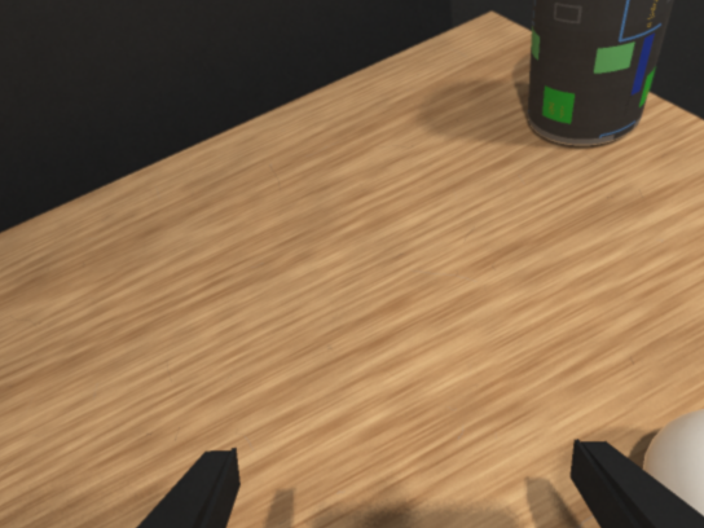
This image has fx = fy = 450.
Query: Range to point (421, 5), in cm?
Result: approximately 52.0 cm
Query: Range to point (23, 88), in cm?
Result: approximately 43.3 cm
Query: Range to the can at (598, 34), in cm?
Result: approximately 23.9 cm
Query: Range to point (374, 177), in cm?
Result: approximately 33.4 cm
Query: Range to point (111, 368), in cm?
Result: approximately 28.7 cm
